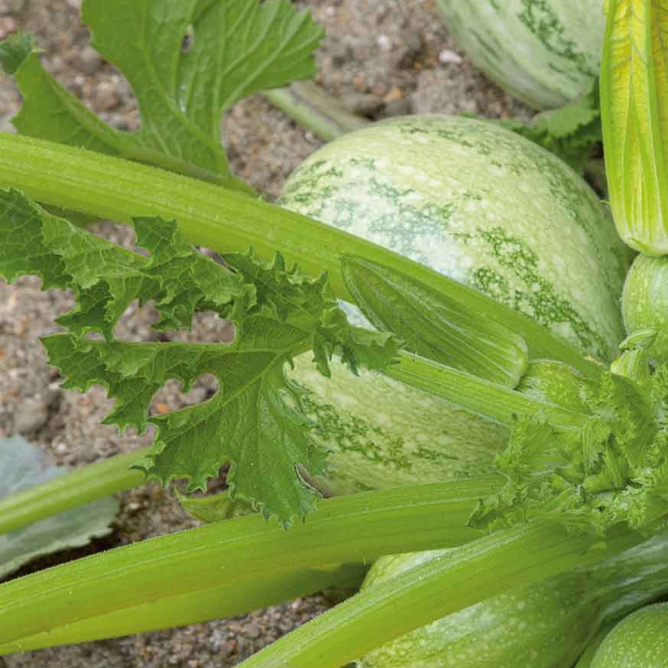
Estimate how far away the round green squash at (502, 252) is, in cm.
105.9
